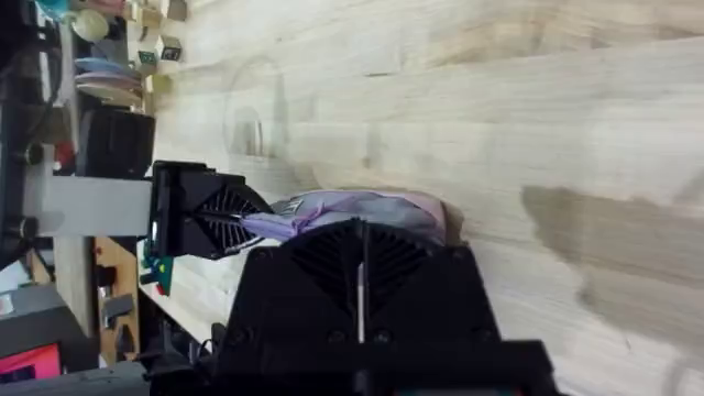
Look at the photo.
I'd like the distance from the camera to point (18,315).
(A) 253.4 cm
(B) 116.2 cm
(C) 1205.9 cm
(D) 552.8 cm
A
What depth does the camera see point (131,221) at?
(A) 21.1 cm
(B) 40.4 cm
B
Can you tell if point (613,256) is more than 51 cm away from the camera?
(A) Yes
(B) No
B
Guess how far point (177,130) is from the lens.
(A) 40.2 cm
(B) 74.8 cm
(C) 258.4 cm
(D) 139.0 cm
B
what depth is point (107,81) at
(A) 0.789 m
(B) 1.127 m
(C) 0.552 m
A
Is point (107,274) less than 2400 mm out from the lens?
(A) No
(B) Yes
B
